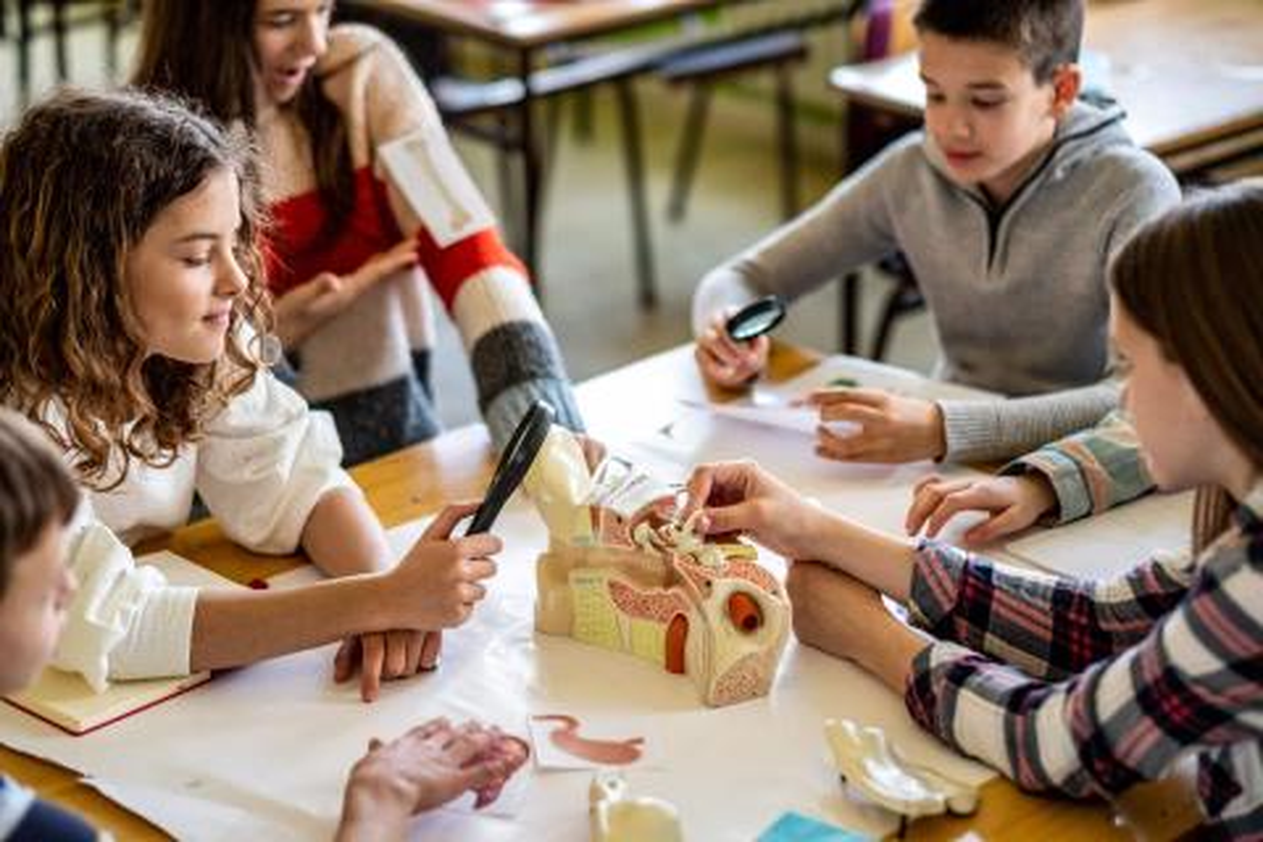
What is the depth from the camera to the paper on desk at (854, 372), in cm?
199.6
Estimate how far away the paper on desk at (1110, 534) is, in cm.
167.9
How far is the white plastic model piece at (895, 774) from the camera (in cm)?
130.0
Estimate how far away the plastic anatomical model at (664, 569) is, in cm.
148.7
